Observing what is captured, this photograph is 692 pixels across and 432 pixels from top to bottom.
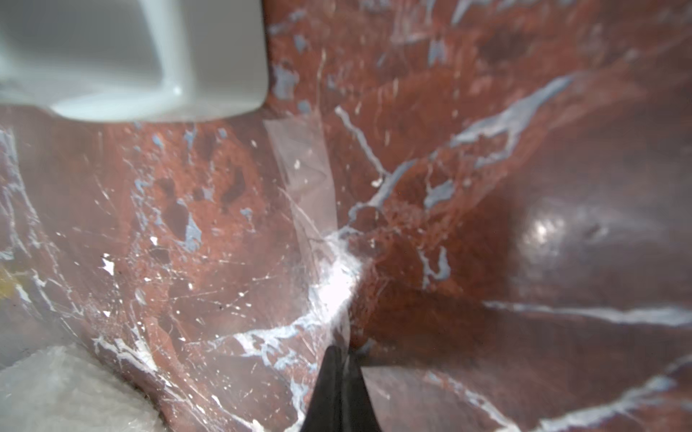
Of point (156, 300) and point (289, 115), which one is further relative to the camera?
point (156, 300)

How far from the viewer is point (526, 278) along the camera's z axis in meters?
0.063

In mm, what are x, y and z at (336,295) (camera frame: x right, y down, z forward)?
(-1, 26, 87)

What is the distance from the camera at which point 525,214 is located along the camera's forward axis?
0.057 metres

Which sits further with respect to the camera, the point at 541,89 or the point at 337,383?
the point at 337,383

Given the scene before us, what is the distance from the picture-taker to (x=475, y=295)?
2.72 inches

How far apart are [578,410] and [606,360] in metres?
0.021

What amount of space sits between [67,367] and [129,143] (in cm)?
21.4

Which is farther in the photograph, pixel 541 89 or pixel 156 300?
pixel 156 300

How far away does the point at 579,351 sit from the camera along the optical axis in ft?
0.215

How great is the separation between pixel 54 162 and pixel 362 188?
0.478ft

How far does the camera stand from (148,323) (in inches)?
5.71

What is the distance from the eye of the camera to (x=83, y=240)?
13.2 centimetres

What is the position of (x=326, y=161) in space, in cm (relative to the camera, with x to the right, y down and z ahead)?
(-0.3, -1.5, 6.8)

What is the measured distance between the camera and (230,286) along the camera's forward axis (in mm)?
104

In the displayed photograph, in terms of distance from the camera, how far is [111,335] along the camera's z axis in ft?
0.569

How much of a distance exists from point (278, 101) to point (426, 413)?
4.61 inches
